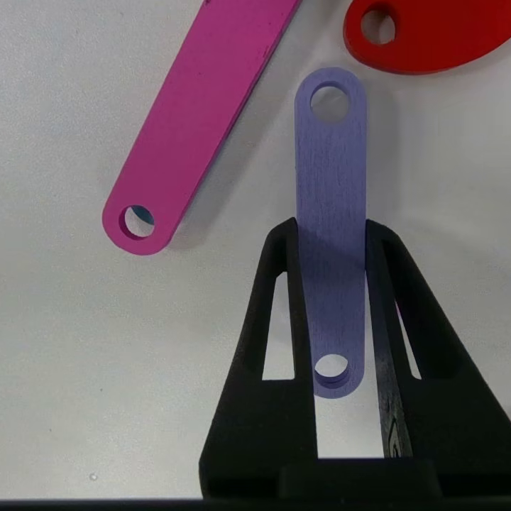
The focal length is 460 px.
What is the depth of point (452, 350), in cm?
8.4
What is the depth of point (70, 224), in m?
0.14
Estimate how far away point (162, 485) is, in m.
0.16
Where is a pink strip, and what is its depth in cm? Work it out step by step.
Location: (240, 25)
Endpoints: (157, 95), (227, 133)
Size in the image = √((227 − 157)² + (133 − 95)²) = 80 px
True size ≈ 2.1 cm
Distance = focal length × true size / size in the image = 460 × 2.1 / 80 = 12.1 cm
